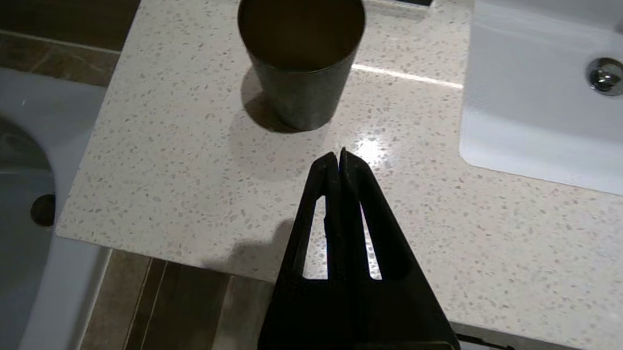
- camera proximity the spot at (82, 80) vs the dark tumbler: dark tumbler
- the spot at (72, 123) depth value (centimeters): 57.6
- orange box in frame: no
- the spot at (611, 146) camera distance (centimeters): 47.7
